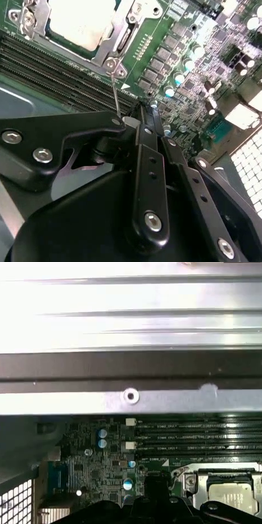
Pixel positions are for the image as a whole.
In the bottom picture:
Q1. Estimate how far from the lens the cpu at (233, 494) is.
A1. 19 cm

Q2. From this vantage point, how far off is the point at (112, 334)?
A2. 24 cm

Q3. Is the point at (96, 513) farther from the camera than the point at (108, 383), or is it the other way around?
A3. The point at (96, 513)

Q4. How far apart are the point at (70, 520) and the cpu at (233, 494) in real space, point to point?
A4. 16 cm

